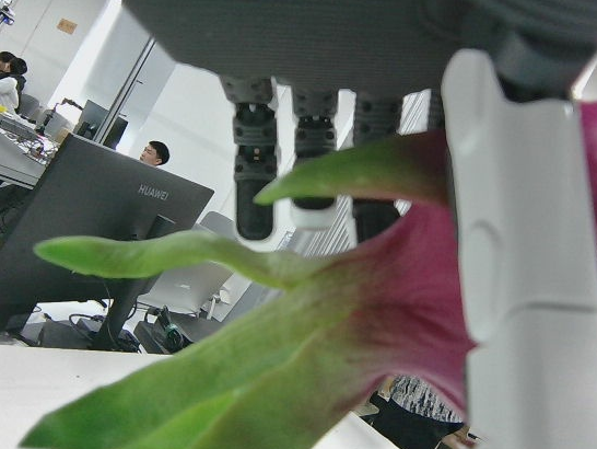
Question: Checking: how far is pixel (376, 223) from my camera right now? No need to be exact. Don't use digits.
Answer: One hundred fifty-one millimetres.

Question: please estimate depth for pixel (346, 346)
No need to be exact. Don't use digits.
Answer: One hundred twelve millimetres.

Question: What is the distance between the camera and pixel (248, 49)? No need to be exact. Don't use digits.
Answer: Ninety-one millimetres.

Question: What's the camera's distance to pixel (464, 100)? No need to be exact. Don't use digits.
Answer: Seventy-five millimetres.

